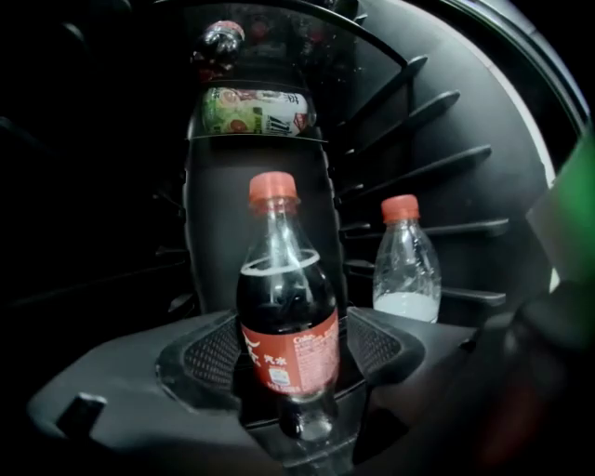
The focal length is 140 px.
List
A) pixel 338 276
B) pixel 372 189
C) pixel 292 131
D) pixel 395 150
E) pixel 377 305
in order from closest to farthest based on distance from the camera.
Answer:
1. pixel 377 305
2. pixel 395 150
3. pixel 372 189
4. pixel 292 131
5. pixel 338 276

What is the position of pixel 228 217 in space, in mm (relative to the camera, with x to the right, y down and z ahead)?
(-120, -37, 227)

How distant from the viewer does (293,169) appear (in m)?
0.27

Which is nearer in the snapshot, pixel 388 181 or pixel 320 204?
pixel 388 181

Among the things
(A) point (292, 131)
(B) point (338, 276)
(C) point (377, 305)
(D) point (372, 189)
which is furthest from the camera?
(B) point (338, 276)

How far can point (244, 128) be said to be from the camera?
0.21 meters

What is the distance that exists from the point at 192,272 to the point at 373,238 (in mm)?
306

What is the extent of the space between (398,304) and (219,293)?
0.831 ft

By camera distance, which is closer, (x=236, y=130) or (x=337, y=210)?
(x=236, y=130)

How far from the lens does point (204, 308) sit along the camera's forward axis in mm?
200

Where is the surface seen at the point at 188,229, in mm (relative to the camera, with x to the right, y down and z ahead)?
(-182, -16, 199)

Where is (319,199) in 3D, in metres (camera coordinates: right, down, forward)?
(0.045, -0.082, 0.283)

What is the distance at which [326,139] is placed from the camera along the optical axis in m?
0.28

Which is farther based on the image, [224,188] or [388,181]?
[224,188]

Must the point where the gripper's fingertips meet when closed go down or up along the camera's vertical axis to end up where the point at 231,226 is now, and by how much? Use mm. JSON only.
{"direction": "up", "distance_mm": 74}

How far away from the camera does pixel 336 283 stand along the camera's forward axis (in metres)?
0.29

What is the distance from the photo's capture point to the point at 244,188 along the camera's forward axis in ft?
0.78

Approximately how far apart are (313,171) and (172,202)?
0.860 feet

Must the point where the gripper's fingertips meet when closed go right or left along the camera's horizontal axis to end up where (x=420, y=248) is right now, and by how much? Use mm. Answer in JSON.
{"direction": "right", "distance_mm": 100}

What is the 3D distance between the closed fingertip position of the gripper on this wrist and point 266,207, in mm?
82

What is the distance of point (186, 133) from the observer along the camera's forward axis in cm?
18.3

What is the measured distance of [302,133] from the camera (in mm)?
267

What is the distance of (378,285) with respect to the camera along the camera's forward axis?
0.409 feet

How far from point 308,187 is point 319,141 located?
12.3cm

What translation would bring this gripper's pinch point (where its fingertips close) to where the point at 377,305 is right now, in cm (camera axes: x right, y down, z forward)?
(7.4, 1.5, 1.3)

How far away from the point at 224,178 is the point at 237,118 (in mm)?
108

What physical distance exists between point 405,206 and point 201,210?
11.10 inches
